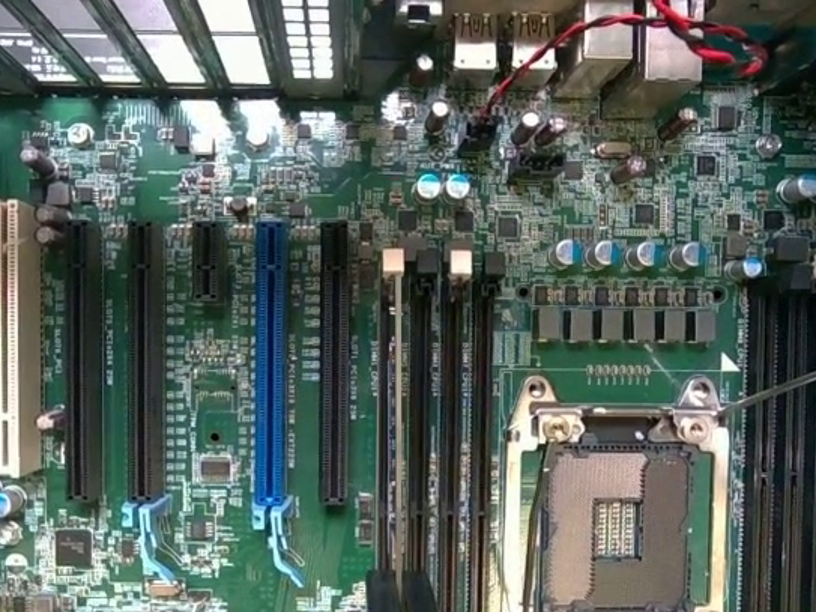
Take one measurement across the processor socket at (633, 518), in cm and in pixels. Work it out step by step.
Physical size ≈ 7.9 cm
Edge pixels: (502, 517), (728, 519)
Apparent size = sqrt((728 - 502)^2 + (519 - 517)^2) = 226 px
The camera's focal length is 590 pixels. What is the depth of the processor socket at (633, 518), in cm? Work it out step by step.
Distance = focal length * physical size / apparent size = 590 * 7.9 / 226 = 20.6 cm
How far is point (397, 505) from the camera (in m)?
0.20
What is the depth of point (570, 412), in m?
0.20
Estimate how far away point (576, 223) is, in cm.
19.8
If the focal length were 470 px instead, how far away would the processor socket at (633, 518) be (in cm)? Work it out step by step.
Distance = focal length * physical size / apparent size = 470 * 7.9 / 226 = 16.4 cm
